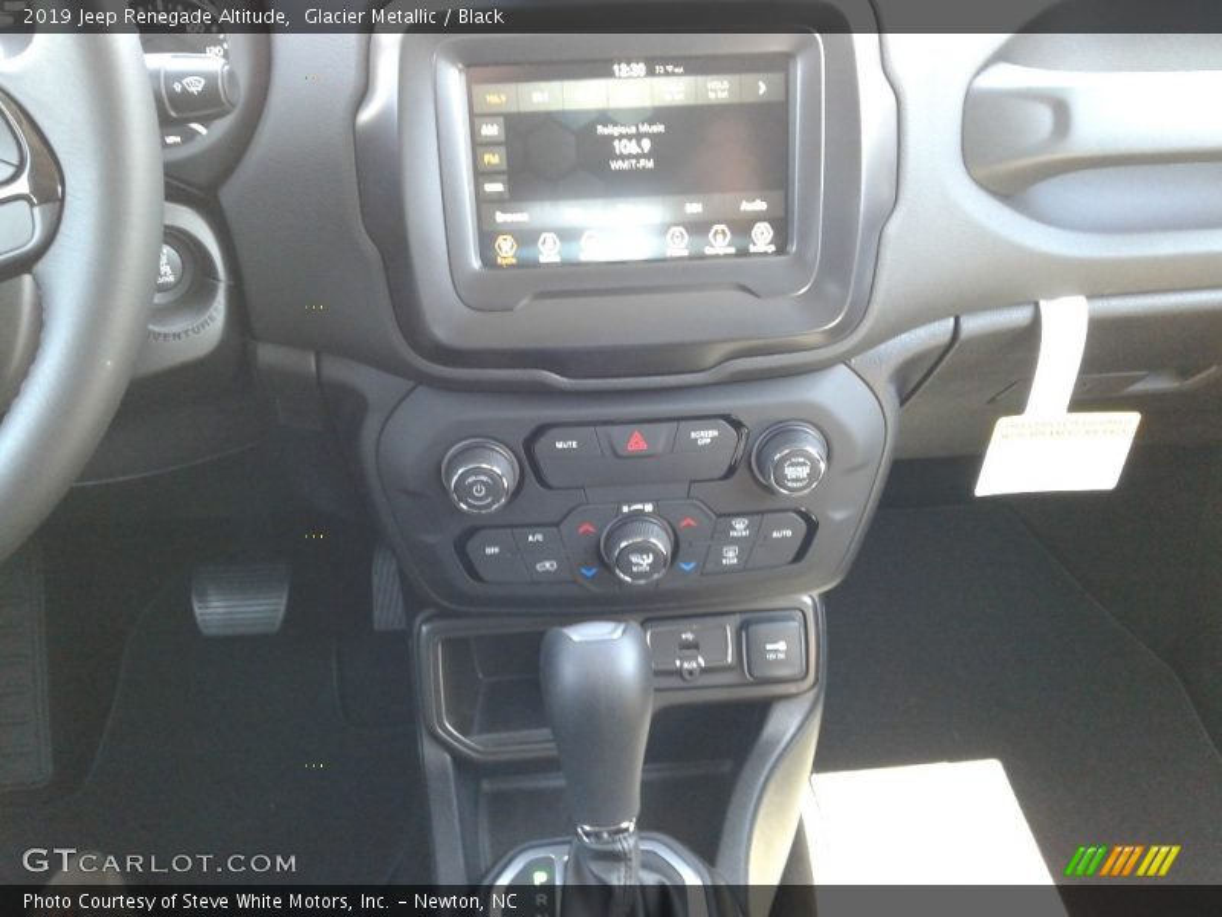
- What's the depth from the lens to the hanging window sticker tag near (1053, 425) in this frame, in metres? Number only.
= 1.003
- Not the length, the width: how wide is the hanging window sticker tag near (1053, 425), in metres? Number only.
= 0.074
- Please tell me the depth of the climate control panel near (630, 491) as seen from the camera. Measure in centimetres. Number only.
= 97.9
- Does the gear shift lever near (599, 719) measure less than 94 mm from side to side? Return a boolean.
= True
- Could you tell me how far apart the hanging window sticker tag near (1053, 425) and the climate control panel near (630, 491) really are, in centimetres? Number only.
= 23.7
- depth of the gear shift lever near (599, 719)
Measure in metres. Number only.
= 0.860
